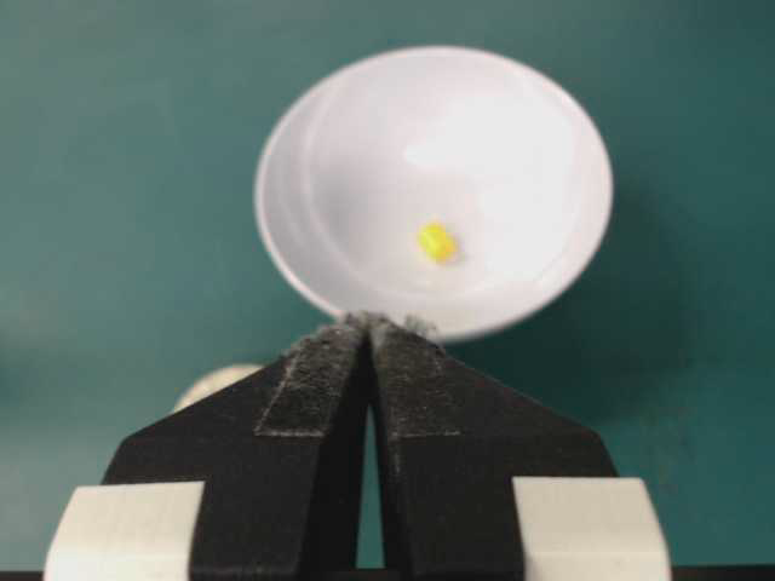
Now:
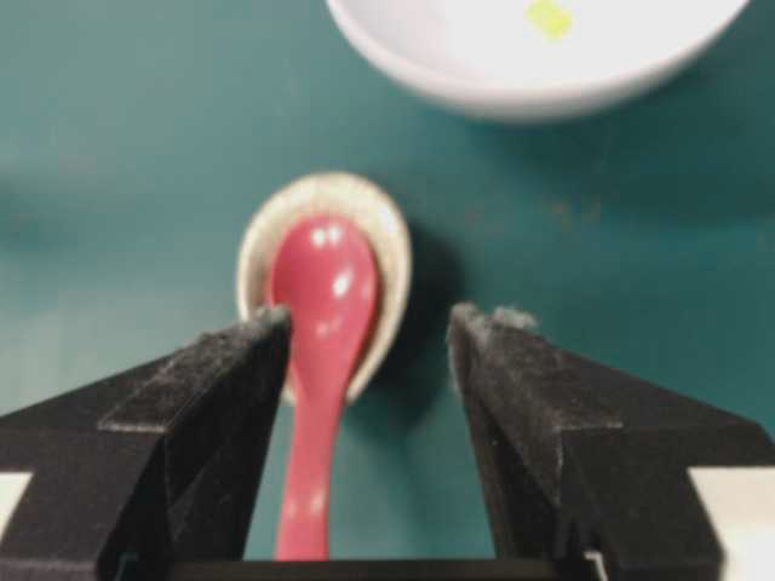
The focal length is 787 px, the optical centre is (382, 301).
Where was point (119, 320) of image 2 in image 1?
[55, 469]
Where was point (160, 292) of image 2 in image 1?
[94, 445]
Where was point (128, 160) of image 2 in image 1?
[73, 319]
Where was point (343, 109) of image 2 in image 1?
[267, 293]
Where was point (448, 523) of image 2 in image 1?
out of view
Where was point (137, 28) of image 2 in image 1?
[89, 196]
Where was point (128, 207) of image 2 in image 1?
[70, 364]
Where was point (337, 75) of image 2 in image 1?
[264, 261]
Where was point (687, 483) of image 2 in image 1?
on the gripper
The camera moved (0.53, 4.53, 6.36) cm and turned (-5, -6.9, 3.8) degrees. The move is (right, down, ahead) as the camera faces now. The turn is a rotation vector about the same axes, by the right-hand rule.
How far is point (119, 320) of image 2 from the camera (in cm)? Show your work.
Same point in image 1: (55, 469)
Lens distortion: small
Without the rotation = (55, 469) rotated by (5, 6.9, -3.8) degrees = (174, 410)
Shift in y = 410 - 320 = 90 px
Pixels from centre = 410 - 301 = 109 px
Depth = (focal length * move down - pixels from centre * move ahead) / shift = (787 * 4.53 - 109 * 6.36) / 90 = (3565.11 - 693.24) / 90 = 2871.87 / 90 = 31.9 cm
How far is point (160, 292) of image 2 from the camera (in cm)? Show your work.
Same point in image 1: (94, 445)
Lens distortion: small
Without the rotation = (94, 445) rotated by (5, 6.9, -3.8) degrees = (208, 386)
Shift in y = 386 - 292 = 94 px
Pixels from centre = 386 - 301 = 85 px
Depth = (focal length * move down - pixels from centre * move ahead) / shift = (787 * 4.53 - 85 * 6.36) / 94 = (3565.11 - 540.6) / 94 = 3024.51 / 94 = 32.2 cm
